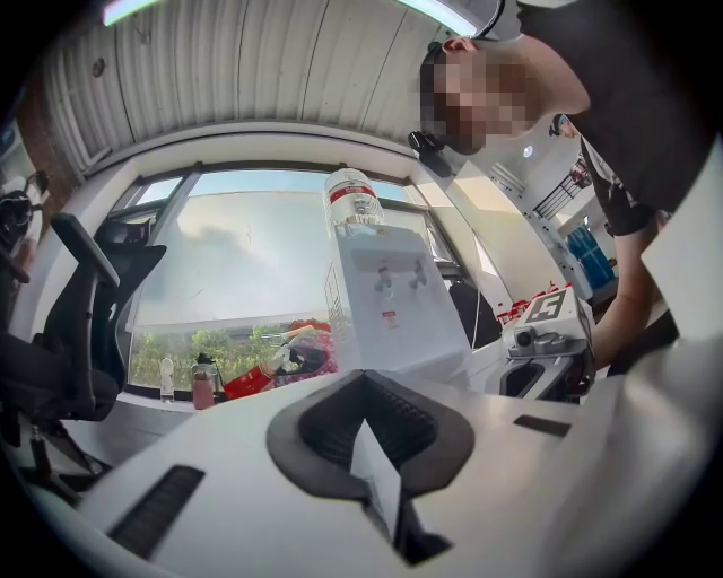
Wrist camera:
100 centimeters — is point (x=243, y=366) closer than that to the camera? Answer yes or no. Yes.
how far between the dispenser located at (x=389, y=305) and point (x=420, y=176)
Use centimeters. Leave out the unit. 211.0
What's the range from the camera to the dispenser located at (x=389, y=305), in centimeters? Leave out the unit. 39.9
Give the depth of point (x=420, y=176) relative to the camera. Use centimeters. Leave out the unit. 181.9
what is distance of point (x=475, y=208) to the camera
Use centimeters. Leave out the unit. 125.0
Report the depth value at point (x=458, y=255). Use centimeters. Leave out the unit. 148.2
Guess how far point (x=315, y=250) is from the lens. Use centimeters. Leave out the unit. 115.4
